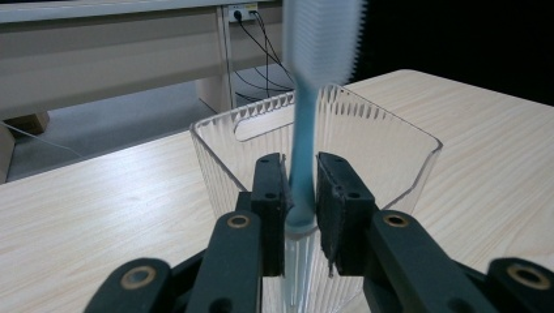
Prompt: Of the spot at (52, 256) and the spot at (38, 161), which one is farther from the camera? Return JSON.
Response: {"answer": "spot at (38, 161)"}

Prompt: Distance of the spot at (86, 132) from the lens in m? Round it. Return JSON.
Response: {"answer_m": 2.0}

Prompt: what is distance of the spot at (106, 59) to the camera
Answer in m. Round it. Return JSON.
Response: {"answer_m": 1.4}

